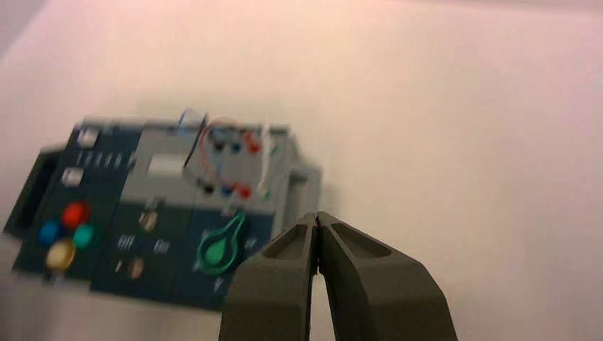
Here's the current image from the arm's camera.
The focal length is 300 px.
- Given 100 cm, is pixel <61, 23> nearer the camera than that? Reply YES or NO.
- YES
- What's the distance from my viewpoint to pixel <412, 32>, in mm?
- 518 mm
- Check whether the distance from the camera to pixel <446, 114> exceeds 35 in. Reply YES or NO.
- NO
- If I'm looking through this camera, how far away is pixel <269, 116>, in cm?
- 48.9 cm
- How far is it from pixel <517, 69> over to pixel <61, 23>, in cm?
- 89.4 cm
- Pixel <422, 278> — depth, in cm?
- 7.5 cm
